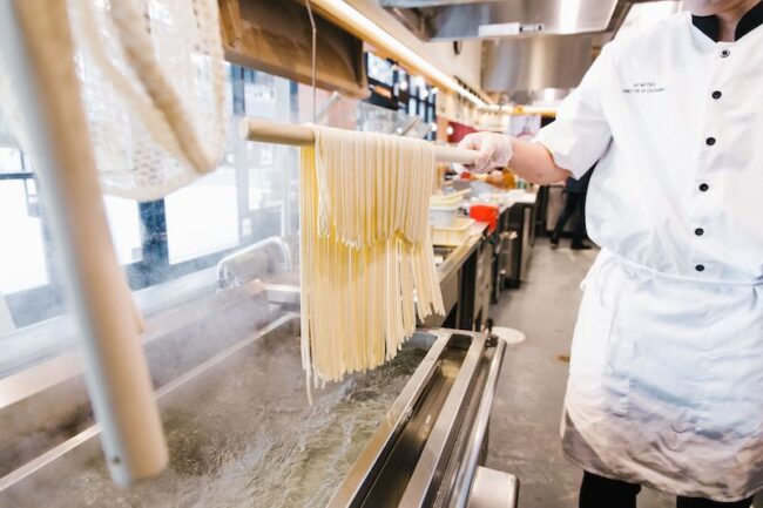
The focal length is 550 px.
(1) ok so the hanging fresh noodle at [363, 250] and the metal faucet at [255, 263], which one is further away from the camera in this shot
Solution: The metal faucet
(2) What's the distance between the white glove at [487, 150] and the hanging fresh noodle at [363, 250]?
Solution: 33.3 centimeters
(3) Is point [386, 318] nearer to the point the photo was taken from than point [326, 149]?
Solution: No
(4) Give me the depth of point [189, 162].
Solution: 42.8 centimeters
